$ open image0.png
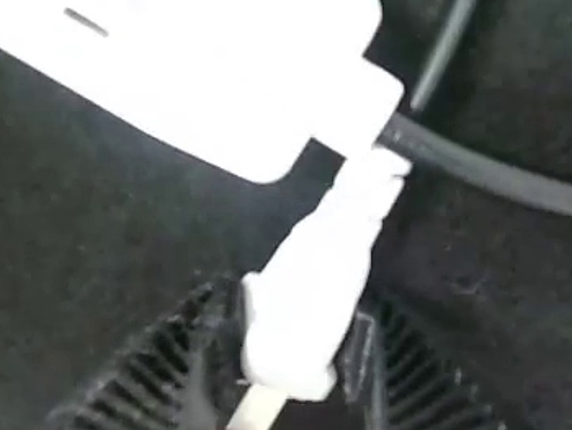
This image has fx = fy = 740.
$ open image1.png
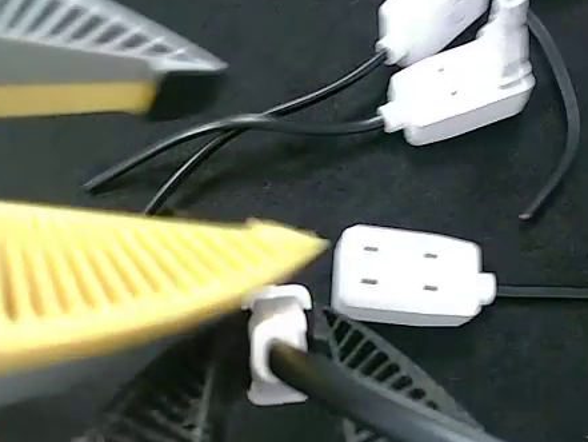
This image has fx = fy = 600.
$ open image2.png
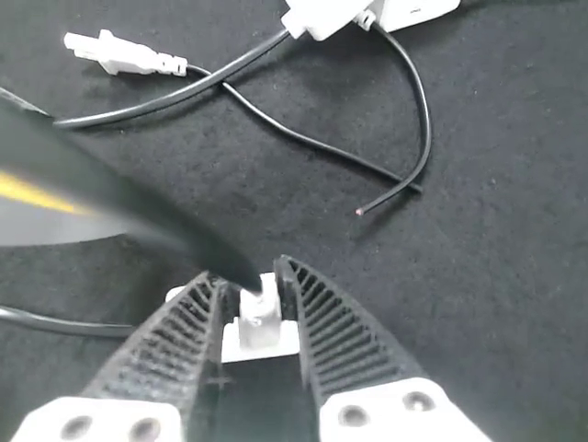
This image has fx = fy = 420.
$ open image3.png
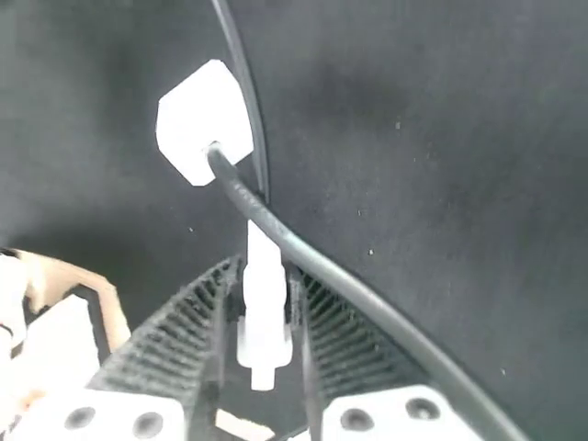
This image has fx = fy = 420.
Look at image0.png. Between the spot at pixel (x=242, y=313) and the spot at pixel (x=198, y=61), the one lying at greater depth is the spot at pixel (x=242, y=313).
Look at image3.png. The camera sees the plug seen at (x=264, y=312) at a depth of 0.119 m.
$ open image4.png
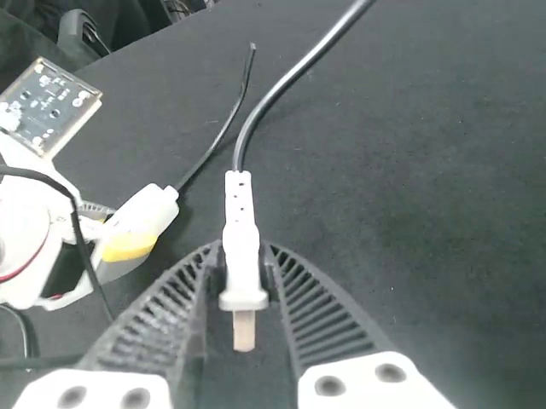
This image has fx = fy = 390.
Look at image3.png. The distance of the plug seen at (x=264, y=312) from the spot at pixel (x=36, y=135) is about 0.192 m.
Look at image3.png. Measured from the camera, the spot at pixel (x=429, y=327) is 0.233 m away.
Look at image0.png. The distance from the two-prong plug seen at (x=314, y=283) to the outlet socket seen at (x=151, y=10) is 0.046 m.
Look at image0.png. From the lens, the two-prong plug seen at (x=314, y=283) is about 0.111 m away.
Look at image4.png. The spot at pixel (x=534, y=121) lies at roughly 0.248 m from the camera.
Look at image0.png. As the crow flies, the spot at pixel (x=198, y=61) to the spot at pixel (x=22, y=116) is 0.038 m.
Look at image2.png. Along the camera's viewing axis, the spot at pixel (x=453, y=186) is 0.189 m out.
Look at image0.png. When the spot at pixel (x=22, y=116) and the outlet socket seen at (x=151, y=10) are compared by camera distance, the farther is the spot at pixel (x=22, y=116).
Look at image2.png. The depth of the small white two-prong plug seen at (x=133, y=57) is 0.195 m.
